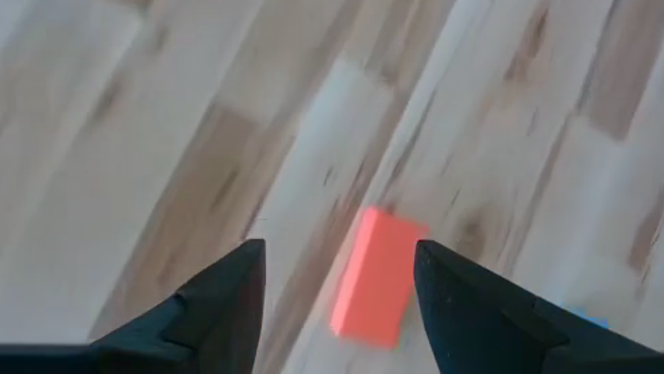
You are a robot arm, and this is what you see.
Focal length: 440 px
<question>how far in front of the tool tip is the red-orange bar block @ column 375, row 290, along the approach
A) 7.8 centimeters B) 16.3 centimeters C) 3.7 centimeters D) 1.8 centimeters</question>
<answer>A</answer>
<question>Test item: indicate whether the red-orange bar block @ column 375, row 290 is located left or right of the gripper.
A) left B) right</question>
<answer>B</answer>
